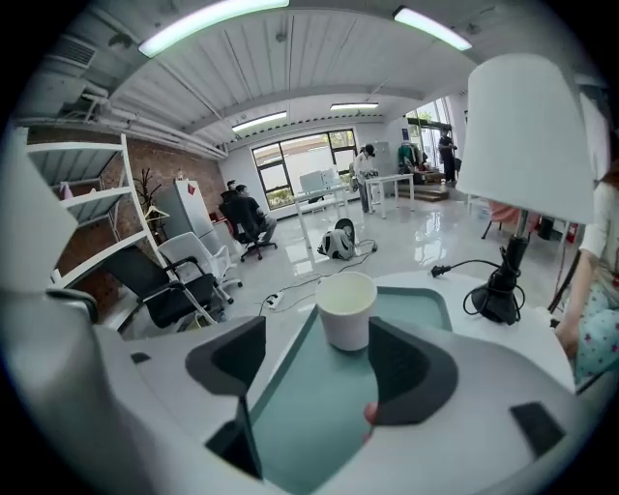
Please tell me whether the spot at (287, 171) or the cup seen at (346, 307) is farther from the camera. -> spot at (287, 171)
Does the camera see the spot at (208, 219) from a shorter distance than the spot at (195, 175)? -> yes
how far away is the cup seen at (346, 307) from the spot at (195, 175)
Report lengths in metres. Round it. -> 4.0
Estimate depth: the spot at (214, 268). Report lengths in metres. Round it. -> 1.2
